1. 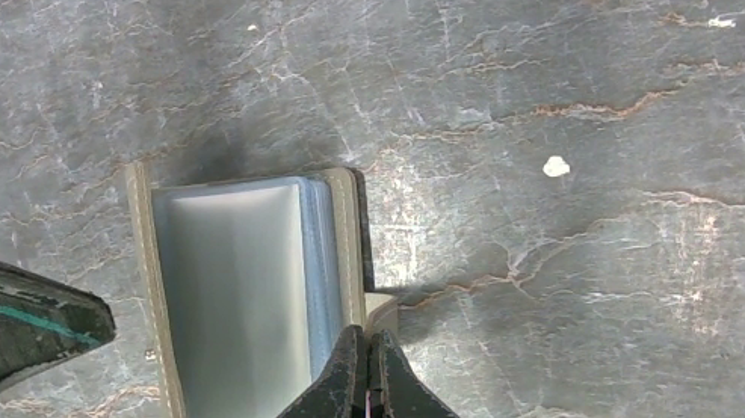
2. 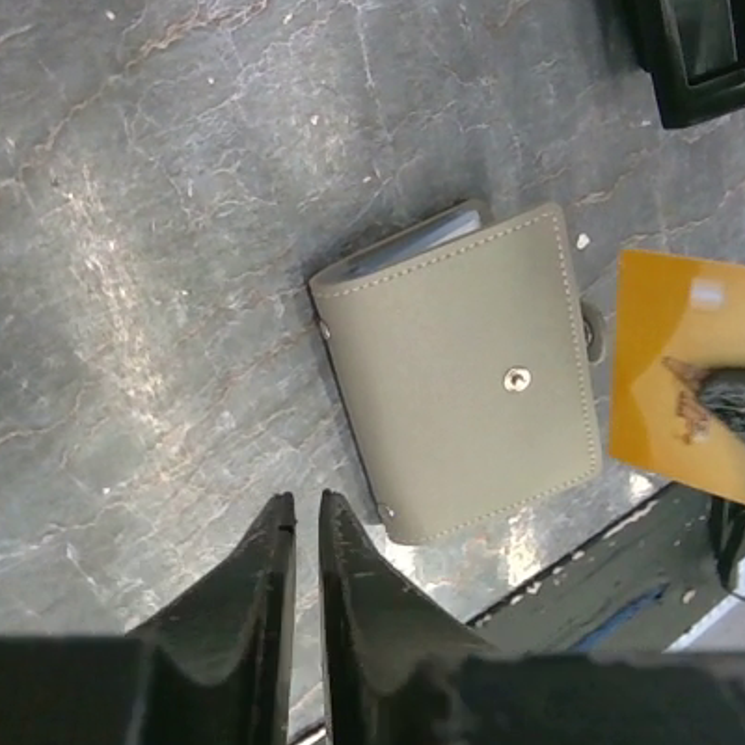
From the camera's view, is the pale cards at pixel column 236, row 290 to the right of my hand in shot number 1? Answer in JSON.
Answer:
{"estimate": false}
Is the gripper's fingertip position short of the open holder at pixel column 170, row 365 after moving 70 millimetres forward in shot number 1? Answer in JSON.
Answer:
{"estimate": false}
